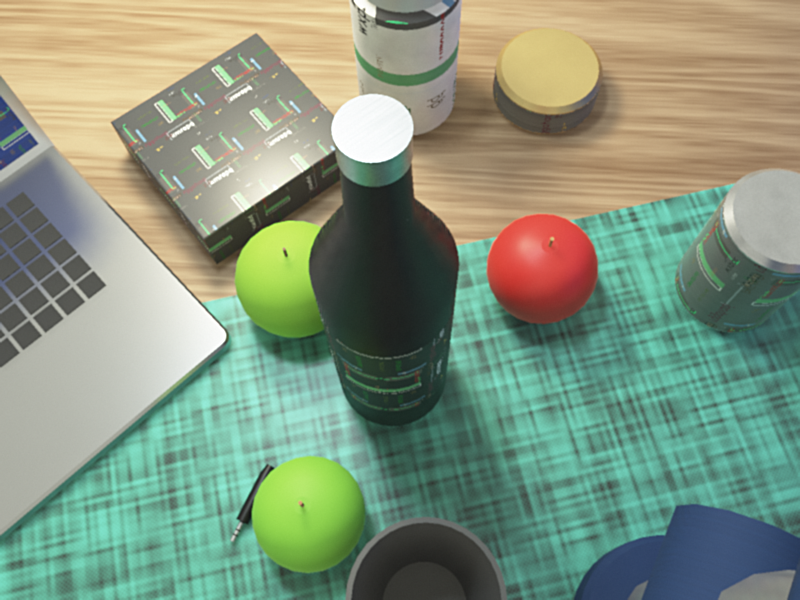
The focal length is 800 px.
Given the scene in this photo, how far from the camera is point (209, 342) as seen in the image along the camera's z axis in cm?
57.1

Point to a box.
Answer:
(234, 145)

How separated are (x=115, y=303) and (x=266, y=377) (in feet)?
0.411

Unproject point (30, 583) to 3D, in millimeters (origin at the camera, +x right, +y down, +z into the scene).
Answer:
(-242, 185, 521)

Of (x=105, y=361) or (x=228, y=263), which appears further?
(x=228, y=263)

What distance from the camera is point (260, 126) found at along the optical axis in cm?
60.6

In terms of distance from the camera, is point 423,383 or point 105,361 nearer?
point 423,383

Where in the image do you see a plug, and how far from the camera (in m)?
(248, 502), 0.530 m

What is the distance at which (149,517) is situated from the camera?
536 millimetres

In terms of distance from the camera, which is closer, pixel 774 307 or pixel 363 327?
pixel 363 327

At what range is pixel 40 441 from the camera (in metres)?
0.545

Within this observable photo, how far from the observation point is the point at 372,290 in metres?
0.367

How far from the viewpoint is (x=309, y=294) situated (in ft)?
1.723

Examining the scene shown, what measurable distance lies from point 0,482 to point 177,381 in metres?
0.132

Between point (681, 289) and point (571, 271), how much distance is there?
0.344 ft

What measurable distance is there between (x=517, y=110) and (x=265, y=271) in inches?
9.76

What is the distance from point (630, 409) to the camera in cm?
55.9

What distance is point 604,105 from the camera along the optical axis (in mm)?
660

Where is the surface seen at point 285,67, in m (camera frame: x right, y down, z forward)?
(-0.090, -0.183, 0.627)
